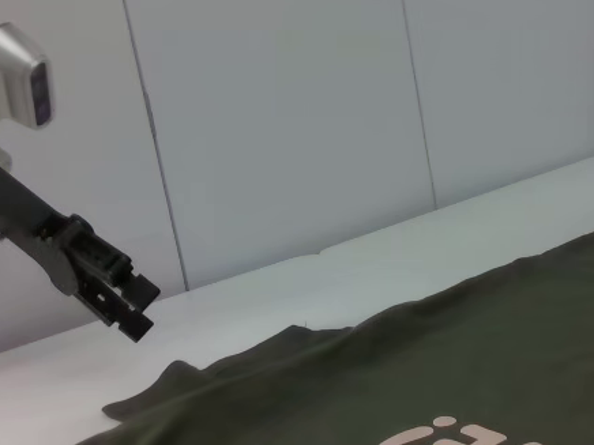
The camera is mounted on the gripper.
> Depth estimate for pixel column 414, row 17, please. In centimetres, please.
115.3 centimeters
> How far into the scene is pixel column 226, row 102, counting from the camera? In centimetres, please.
101.7 centimeters
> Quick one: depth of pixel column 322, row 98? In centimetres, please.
108.6 centimeters
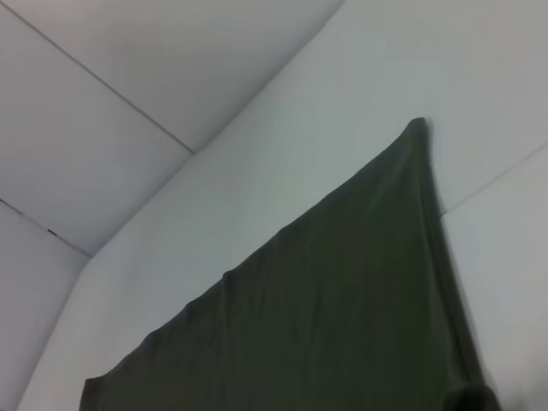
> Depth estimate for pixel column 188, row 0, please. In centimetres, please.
92.7 centimeters
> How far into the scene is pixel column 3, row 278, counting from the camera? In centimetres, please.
116.4 centimeters
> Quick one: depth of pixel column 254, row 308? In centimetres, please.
52.4 centimeters
